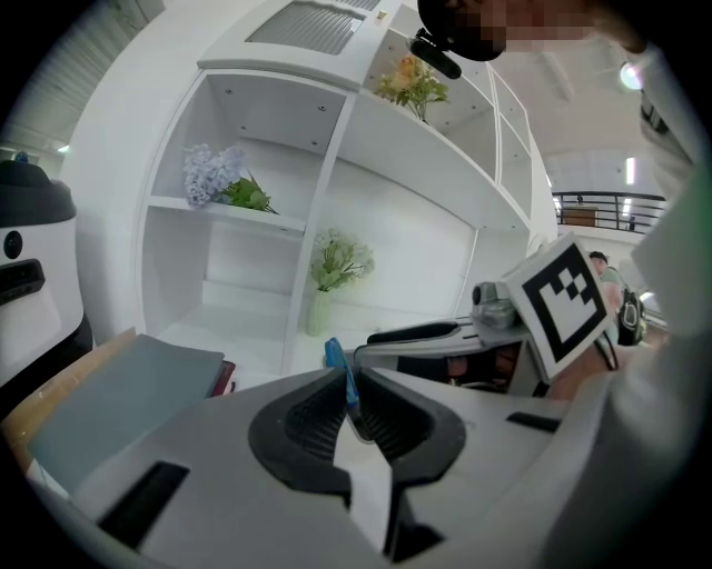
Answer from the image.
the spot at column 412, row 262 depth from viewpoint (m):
0.584
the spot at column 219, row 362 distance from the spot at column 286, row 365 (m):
0.109
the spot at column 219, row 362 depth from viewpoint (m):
0.169
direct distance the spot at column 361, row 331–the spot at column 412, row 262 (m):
0.301
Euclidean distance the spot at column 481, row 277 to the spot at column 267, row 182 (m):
0.839
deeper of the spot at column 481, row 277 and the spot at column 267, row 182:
spot at column 481, row 277
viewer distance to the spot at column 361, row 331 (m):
0.537
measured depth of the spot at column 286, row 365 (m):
0.256
